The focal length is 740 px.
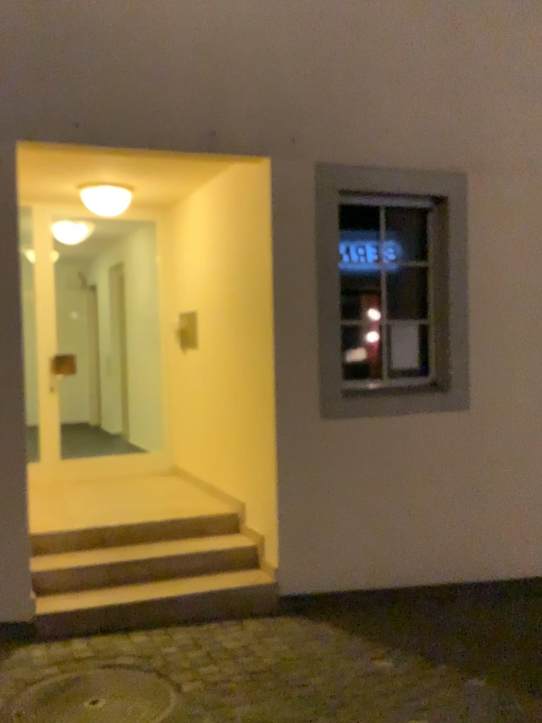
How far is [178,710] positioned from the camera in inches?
120

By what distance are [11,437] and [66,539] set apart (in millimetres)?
872

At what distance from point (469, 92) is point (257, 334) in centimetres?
213

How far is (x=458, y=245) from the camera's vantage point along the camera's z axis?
4.85 m

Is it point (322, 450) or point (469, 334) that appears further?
point (469, 334)

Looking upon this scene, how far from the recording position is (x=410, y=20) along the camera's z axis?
15.2 feet

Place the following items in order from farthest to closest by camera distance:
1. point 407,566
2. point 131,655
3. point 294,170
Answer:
1. point 407,566
2. point 294,170
3. point 131,655

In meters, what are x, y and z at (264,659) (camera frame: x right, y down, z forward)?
(-0.03, 1.43, 3.56)

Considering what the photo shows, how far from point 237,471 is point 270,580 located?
0.73 metres

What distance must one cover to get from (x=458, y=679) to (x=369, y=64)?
11.4 feet

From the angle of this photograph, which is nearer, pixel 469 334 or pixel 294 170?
pixel 294 170

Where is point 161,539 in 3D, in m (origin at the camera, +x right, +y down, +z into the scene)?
(-0.67, 1.09, 4.52)

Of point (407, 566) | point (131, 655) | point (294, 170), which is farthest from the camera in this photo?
point (407, 566)

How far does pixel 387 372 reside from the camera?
4.85 metres

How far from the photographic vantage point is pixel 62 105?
12.7 feet

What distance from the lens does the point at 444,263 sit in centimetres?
490

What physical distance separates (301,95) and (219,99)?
0.51 metres

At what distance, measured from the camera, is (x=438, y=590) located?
477cm

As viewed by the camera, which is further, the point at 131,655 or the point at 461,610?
the point at 461,610

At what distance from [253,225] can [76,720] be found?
2.74 metres

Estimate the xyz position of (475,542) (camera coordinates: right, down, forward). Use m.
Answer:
(1.36, 1.20, 4.92)

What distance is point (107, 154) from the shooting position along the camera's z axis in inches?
159

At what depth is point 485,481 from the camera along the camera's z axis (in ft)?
16.3
